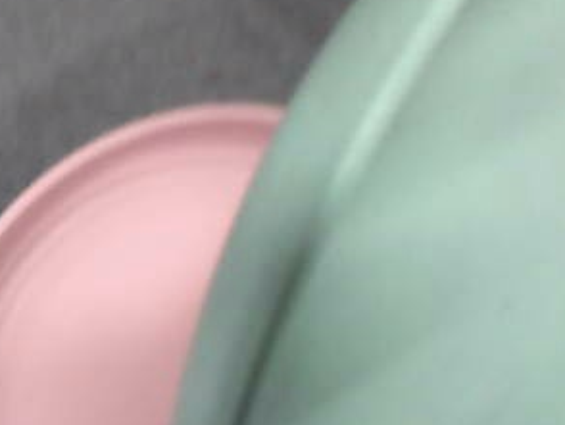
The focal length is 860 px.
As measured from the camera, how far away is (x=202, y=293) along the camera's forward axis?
11.12 inches

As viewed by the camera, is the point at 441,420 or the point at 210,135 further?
the point at 210,135

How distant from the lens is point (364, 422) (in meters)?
0.151

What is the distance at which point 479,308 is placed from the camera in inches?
6.31

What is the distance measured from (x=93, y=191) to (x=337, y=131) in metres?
0.193

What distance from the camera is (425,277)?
14.2 centimetres

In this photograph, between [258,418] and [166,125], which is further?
[166,125]

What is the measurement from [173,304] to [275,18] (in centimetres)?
11.2

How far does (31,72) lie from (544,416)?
0.593 feet

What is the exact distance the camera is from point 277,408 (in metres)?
0.128

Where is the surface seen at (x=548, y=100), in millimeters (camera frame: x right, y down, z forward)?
(40, -17, 141)

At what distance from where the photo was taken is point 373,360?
0.469 ft

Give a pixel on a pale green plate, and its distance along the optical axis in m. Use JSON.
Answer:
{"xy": [502, 299], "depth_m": 0.164}

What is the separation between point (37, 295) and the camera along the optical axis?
25.8 centimetres

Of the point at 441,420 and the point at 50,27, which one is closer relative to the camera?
the point at 441,420

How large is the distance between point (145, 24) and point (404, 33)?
0.222 metres

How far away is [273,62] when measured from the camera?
0.316m

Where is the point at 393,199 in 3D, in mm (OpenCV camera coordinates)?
(15, -2, 125)
